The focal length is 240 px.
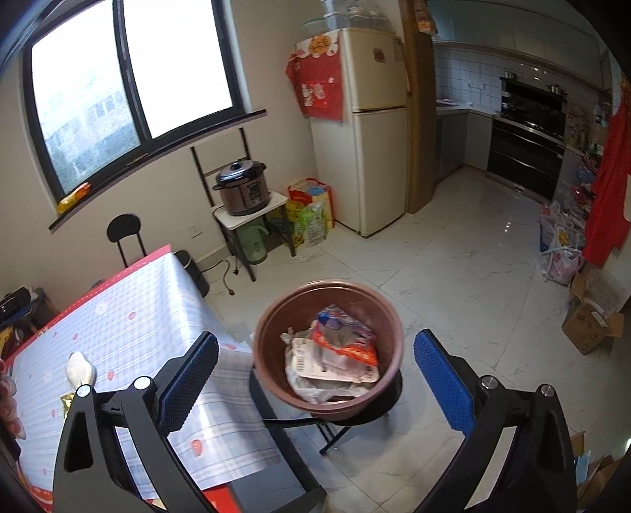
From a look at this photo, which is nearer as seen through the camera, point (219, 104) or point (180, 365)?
point (180, 365)

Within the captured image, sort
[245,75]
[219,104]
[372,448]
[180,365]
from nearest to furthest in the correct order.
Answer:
[180,365] → [372,448] → [245,75] → [219,104]

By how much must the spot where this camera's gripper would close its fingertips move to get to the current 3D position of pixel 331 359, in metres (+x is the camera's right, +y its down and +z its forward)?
(0.029, 0.135, 0.278)

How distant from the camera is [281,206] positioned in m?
1.40

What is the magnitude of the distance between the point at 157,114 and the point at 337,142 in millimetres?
1166

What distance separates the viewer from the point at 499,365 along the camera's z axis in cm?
85.3

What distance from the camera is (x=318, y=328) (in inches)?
17.41

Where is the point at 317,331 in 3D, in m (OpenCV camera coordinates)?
(0.006, 0.125, 0.430)

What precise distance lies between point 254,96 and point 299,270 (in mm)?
1198

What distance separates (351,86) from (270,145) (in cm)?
72.6

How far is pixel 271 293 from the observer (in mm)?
1425

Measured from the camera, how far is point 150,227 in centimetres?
127.1

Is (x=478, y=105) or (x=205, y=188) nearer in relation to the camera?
(x=205, y=188)

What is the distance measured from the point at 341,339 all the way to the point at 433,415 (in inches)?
30.12

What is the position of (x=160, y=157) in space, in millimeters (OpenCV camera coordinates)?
(-894, -613, 1111)

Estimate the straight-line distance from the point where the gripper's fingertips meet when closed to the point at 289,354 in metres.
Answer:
0.35

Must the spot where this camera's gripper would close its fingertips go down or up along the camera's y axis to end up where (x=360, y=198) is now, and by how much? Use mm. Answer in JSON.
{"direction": "up", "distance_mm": 439}

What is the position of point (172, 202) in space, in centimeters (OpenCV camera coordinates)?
(-88.5, -37.4, 130.1)

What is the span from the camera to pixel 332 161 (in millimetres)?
1495

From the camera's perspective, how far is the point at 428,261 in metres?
1.43

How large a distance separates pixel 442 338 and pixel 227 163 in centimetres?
160.8

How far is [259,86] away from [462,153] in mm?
2346

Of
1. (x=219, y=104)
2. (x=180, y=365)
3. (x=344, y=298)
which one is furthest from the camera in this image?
(x=219, y=104)

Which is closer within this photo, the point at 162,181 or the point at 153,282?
the point at 153,282

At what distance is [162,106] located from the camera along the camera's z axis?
105.2 centimetres

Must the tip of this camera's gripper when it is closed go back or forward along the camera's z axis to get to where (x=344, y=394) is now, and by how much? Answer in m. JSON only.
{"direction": "forward", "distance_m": 0.234}

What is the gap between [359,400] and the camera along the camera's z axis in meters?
0.31
